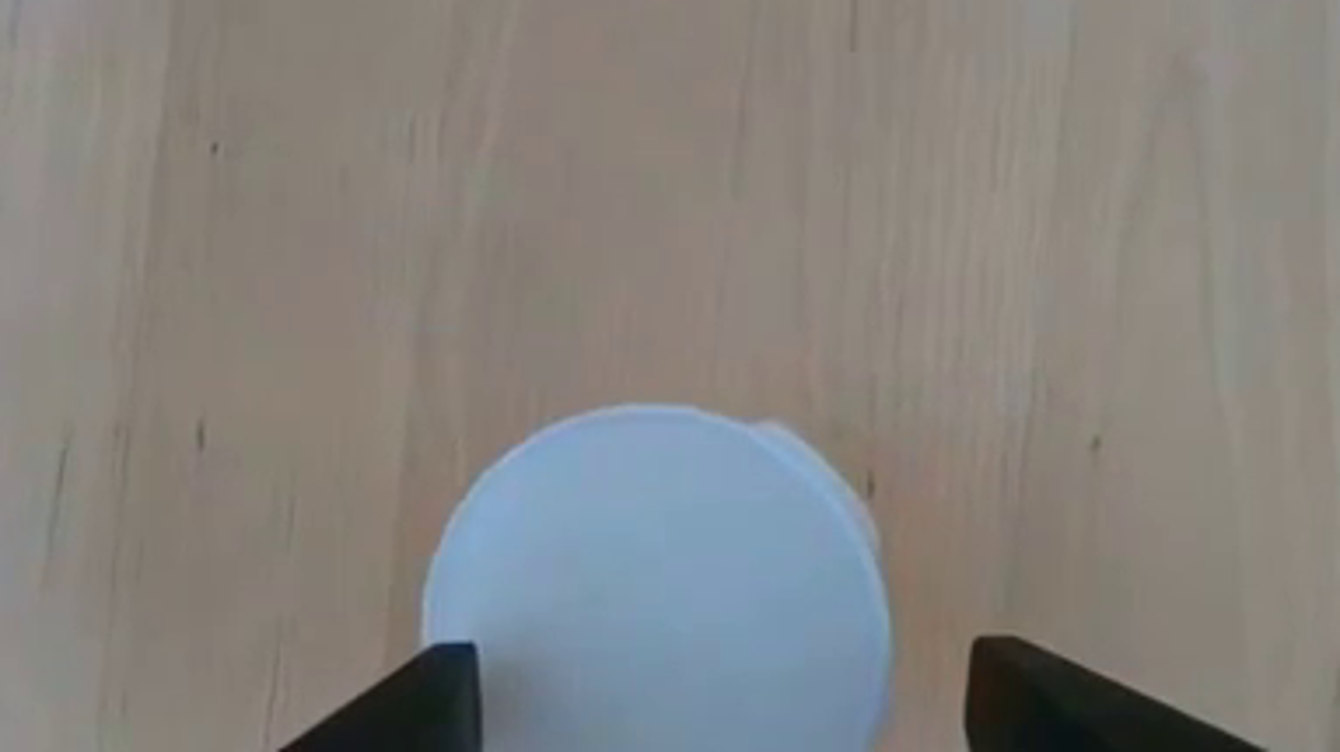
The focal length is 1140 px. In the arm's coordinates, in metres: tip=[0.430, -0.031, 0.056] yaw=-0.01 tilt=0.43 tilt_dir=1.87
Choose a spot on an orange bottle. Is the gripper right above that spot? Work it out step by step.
Orange bottle: pixel (663, 641)
Going straight down, the gripper lands at: (747, 704)
Error right in the image ~ -0.008 m
Error up in the image ~ 0.006 m
Image right, in the arm's axes = (cos(yaw), sin(yaw)) = (cos(-0.01), sin(-0.01)) = (1.000, -0.010)
Image up, in the arm's axes = (-sin(yaw), cos(yaw)) = (0.010, 1.000)
Move = error right * image right + error up * image up = -0.008 * (1.000, -0.010) + 0.006 * (0.010, 1.000) = (-0.008, 0.006) m
New position = tip + move = (0.430, -0.031) + (-0.008, 0.006) = (0.422, -0.025) m
Distance to move = sqrt((-0.008)**2 + 0.006**2) = 0.010 m
Lined up (within 0.02 m)? 0.010 < 0.02, so yes
